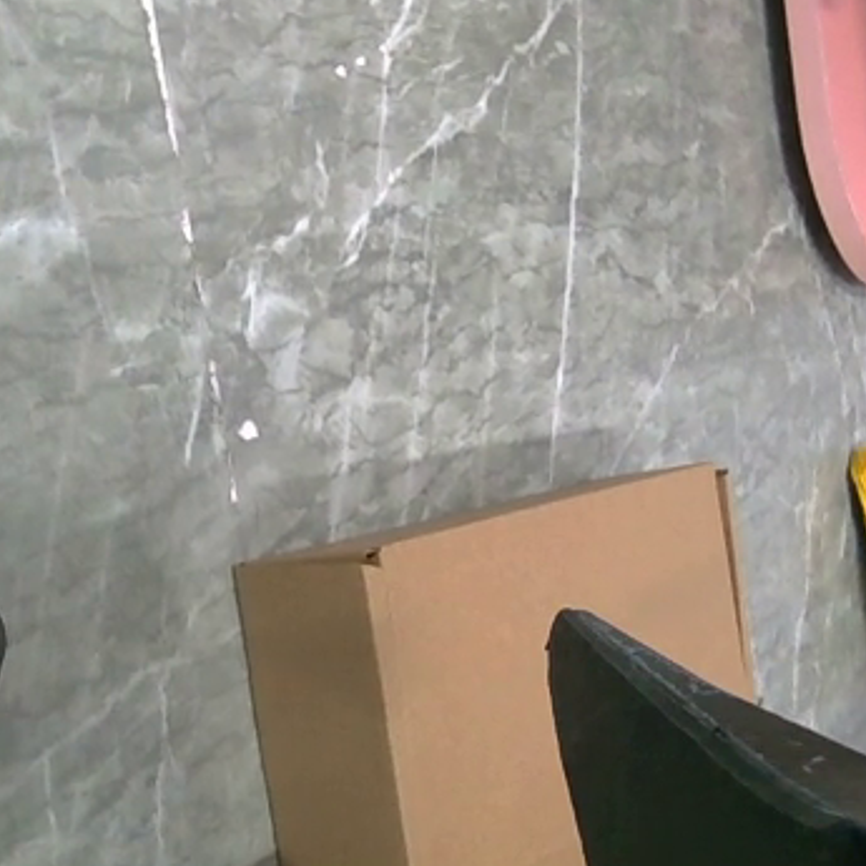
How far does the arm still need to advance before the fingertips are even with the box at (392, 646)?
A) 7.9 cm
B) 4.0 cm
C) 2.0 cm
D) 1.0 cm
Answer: B)
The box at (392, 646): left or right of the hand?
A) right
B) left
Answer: A)
